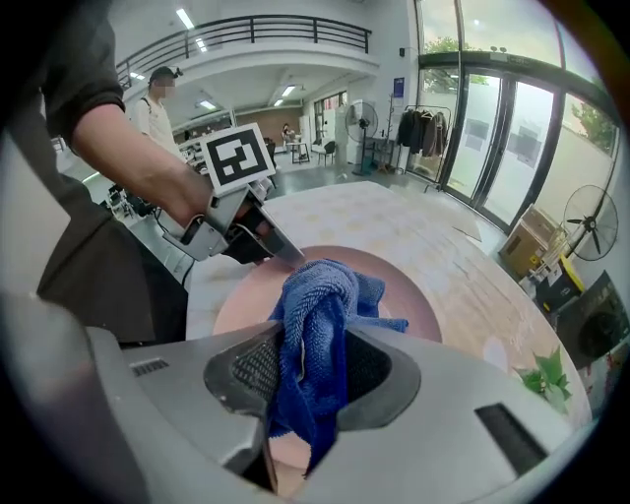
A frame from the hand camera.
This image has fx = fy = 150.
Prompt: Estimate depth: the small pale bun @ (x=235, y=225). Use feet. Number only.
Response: not in view

